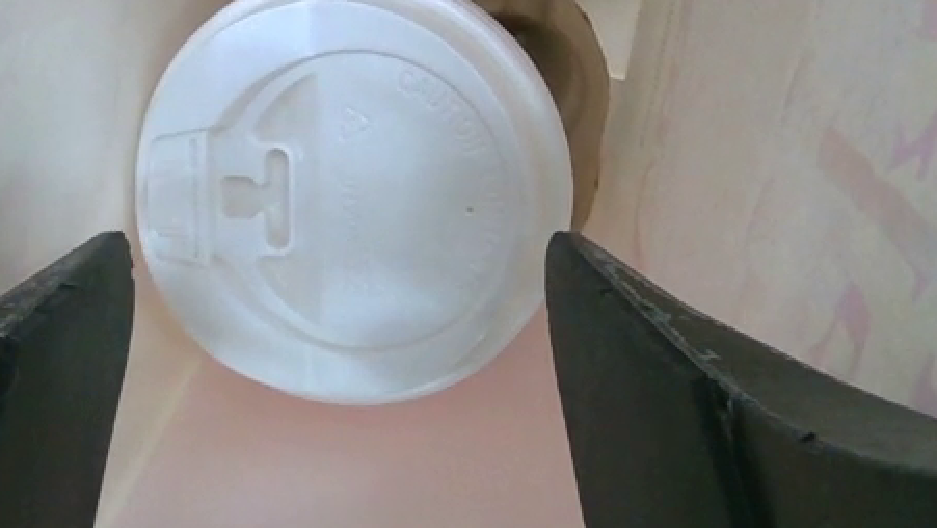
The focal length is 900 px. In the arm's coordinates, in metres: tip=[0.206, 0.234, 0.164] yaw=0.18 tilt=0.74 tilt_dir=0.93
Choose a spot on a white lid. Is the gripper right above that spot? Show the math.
White lid: pixel (354, 165)
Where the gripper would land: (293, 217)
Error right in the image ≈ 0.010 m
Error up in the image ≈ 0.009 m
Image right, in the arm's axes = (cos(yaw), sin(yaw)) = (cos(0.18), sin(0.18)) = (0.984, 0.179)
Image up, in the arm's axes = (-sin(yaw), cos(yaw)) = (-0.179, 0.984)
Move = error right × image right + error up × image up = 0.010 × (0.984, 0.179) + 0.009 × (-0.179, 0.984) = (0.008, 0.011) m
New position = tip + move = (0.206, 0.234) + (0.008, 0.011) = (0.214, 0.245) m
Length of the move = √(0.008² + 0.011²) = 0.014 m
Lined up (within 0.02 m)? 0.014 < 0.02, so yes
